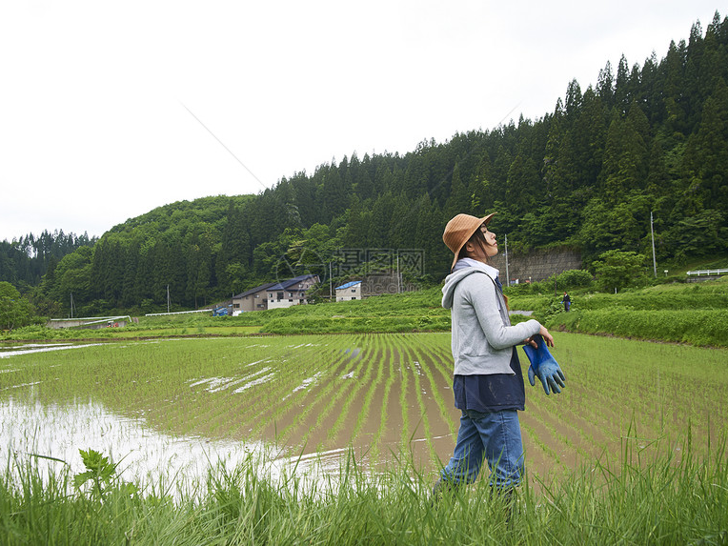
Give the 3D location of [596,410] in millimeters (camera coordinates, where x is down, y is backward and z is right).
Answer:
(1699, -5637, 2883)

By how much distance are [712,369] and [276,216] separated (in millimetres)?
59346

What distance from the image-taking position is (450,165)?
49.9m

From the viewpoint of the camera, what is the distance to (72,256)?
68.8 metres

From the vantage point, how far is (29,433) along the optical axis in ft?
15.8

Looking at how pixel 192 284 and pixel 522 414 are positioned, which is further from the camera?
pixel 192 284

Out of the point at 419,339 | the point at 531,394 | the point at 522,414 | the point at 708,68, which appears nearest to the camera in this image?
the point at 522,414

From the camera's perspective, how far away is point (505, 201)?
40684 millimetres

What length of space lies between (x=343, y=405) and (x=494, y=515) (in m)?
4.94

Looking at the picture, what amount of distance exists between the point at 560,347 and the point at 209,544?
501 inches

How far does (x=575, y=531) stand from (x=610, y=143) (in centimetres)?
4432

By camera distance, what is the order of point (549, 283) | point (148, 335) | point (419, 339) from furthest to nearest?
point (549, 283), point (148, 335), point (419, 339)

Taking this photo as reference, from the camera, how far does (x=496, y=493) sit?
1.66 metres

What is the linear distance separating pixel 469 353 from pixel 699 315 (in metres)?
12.3

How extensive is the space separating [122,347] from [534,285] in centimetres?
2551

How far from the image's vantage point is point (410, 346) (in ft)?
49.5

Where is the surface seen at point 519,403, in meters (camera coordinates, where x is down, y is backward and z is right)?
(0.59, -2.05, 0.70)

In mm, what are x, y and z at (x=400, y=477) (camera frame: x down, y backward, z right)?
(771, -1690, 137)

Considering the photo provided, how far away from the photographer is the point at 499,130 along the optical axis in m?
55.7

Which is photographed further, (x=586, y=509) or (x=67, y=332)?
(x=67, y=332)

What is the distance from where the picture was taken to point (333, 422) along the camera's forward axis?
5.39 meters

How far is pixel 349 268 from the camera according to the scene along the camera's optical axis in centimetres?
4975

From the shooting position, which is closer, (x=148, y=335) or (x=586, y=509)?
(x=586, y=509)
